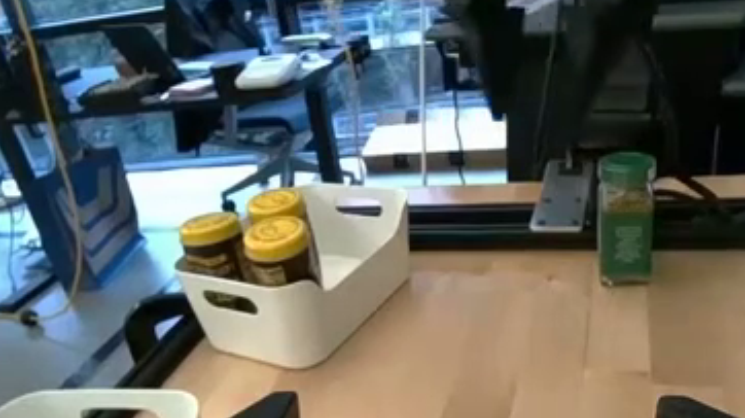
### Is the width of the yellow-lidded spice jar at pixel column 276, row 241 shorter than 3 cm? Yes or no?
no

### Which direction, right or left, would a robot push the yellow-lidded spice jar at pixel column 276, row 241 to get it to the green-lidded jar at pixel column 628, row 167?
right

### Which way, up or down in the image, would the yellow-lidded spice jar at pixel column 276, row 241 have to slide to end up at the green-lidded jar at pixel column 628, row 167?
up

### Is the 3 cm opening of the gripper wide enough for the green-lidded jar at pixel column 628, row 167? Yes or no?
no

